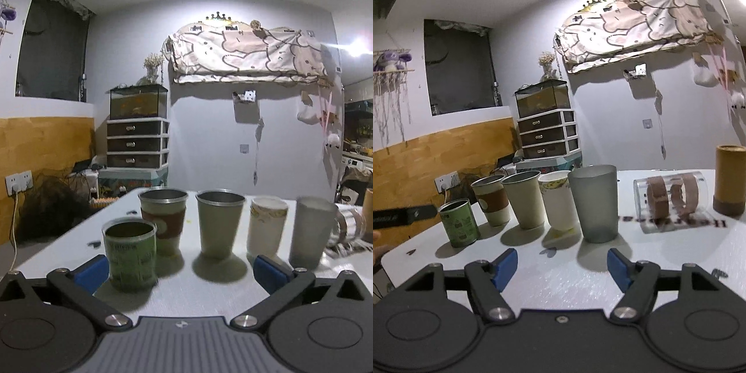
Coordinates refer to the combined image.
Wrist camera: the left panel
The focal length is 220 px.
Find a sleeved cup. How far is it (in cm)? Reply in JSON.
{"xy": [163, 219], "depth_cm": 34.3}
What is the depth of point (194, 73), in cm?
112.8
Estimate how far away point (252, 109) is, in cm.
116.2
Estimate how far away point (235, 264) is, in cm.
35.0
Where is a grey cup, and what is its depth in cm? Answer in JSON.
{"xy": [311, 232], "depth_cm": 29.8}
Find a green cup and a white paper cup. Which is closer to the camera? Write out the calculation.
Green cup: at (131, 256), depth ~ 26.5 cm
White paper cup: at (267, 229), depth ~ 32.8 cm
Depths: 26.5 < 32.8
Closer: green cup
